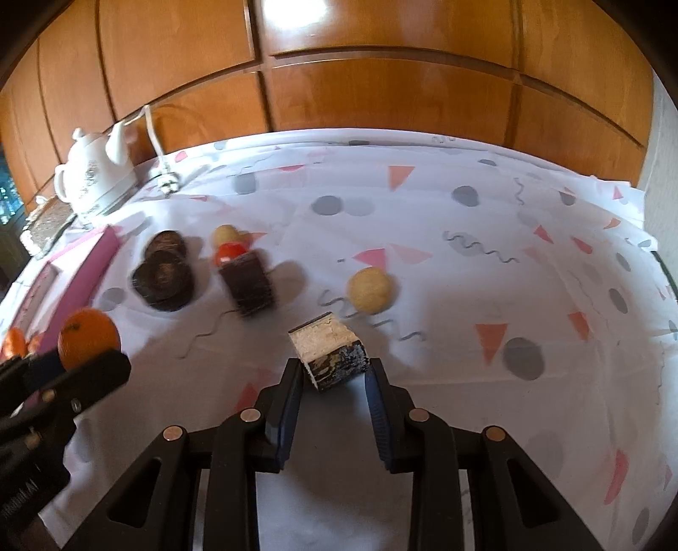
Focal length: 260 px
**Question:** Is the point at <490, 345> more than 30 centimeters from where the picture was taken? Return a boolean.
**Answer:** false

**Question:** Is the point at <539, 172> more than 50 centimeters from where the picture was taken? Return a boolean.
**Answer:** false

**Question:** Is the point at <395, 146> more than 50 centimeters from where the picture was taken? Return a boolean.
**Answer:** false

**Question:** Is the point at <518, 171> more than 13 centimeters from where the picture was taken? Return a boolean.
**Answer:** true

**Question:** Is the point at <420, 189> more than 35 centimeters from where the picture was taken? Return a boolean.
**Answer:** false

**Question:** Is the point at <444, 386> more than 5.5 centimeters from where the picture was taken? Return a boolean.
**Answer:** true

